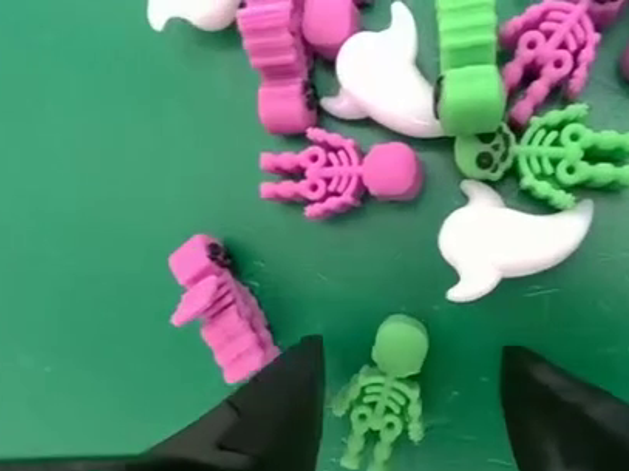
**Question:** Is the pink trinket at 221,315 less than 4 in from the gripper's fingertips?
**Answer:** Yes.

